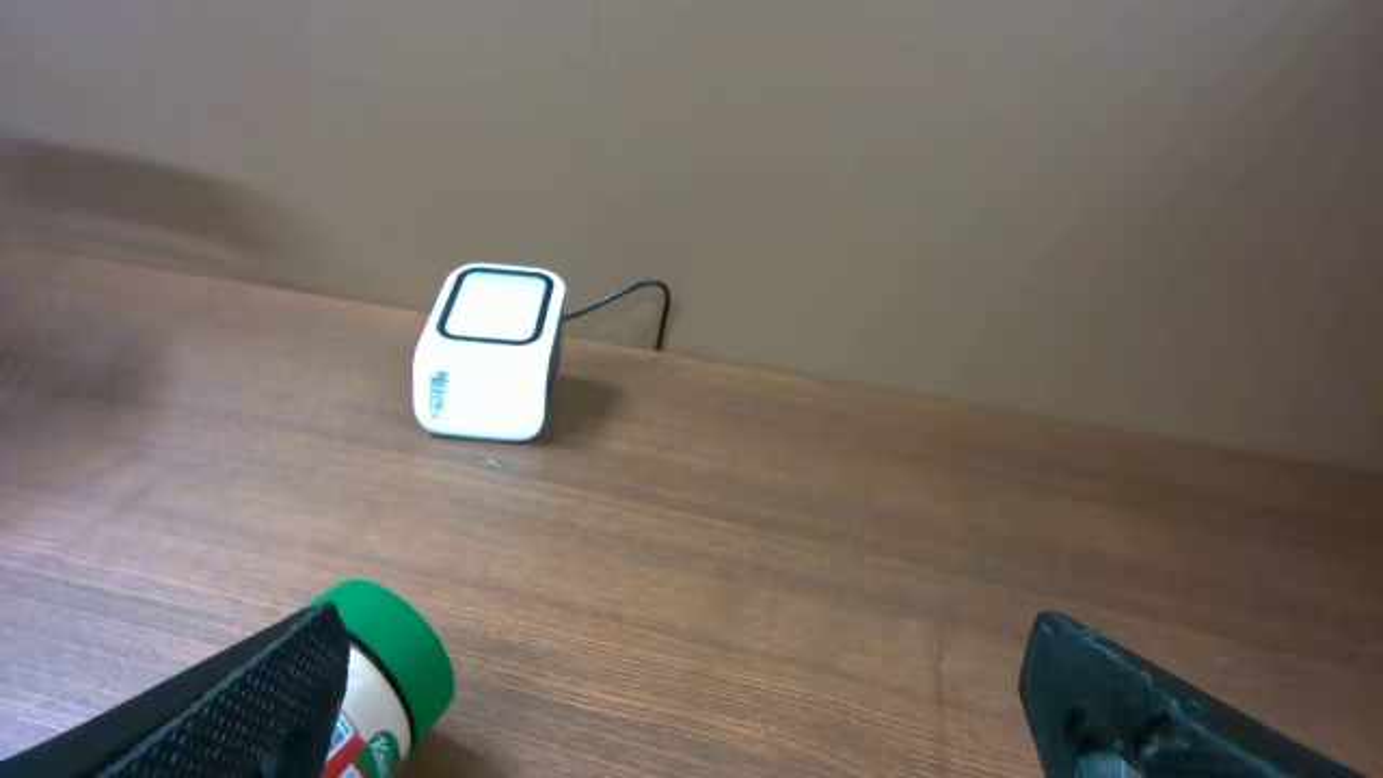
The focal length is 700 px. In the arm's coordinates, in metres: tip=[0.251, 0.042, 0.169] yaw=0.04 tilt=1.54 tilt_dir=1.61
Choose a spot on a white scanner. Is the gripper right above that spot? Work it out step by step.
White scanner: pixel (487, 355)
Where the gripper would land: below the picture
Offset right in the picture ≈ -0.121 m
Offset up in the picture ≈ 0.356 m
Picture right, in the arm's axes = (cos(yaw), sin(yaw)) = (cos(0.04), sin(0.04)) = (0.999, 0.040)
Picture up, in the arm's axes = (-sin(yaw), cos(yaw)) = (-0.040, 0.999)
Move = offset right * picture right + offset up * picture up = -0.121 * (0.999, 0.040) + 0.356 * (-0.040, 0.999) = (-0.135, 0.351) m
Goal = tip + move = (0.251, 0.042) + (-0.135, 0.351) = (0.116, 0.393) m
Length of the move = sqrt((-0.135)^2 + 0.351^2) = 0.376 m
Lined up (within 0.02 m)? 0.376 >= 0.02, so no
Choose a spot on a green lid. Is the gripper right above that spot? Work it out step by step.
Green lid: pixel (385, 625)
Where the gripper would land: below the picture
Offset right in the picture ≈ -0.094 m
Offset up in the picture ≈ 0.114 m
Picture right, in the arm's axes = (cos(yaw), sin(yaw)) = (cos(0.04), sin(0.04)) = (0.999, 0.040)
Picture up, in the arm's axes = (-sin(yaw), cos(yaw)) = (-0.040, 0.999)
Move = offset right * picture right + offset up * picture up = -0.094 * (0.999, 0.040) + 0.114 * (-0.040, 0.999) = (-0.098, 0.110) m
Goal = tip + move = (0.251, 0.042) + (-0.098, 0.110) = (0.153, 0.152) m
Length of the move = sqrt((-0.098)^2 + 0.110^2) = 0.147 m
Lined up (within 0.02 m)? 0.147 >= 0.02, so no
